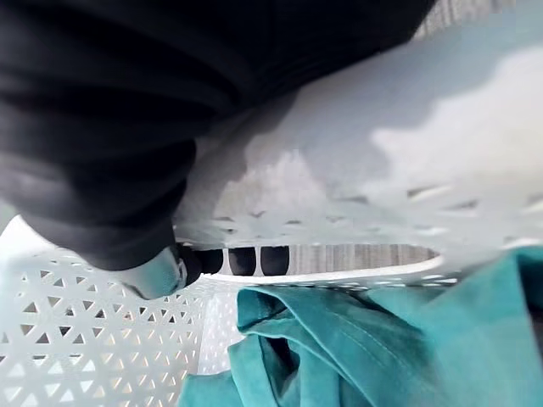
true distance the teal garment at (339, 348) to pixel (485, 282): 2.6 in.
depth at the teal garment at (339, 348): 4.9 in.
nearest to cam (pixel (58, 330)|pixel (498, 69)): Pixel (498, 69).
